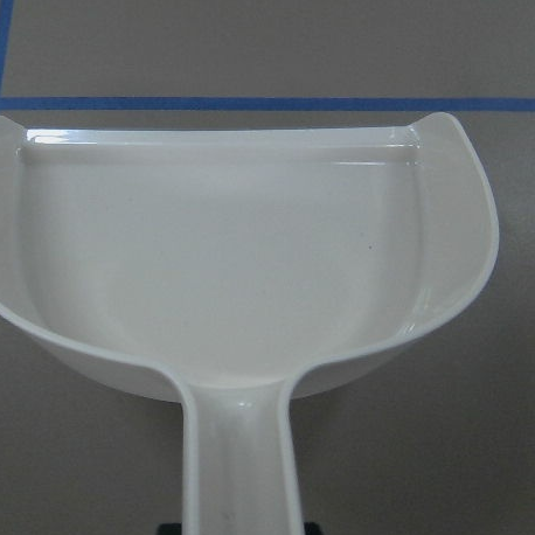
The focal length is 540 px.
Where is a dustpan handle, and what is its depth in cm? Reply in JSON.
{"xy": [240, 465], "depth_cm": 14.5}
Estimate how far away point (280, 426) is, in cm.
13.7
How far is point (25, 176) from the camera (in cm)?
27.1
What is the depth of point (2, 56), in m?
0.374
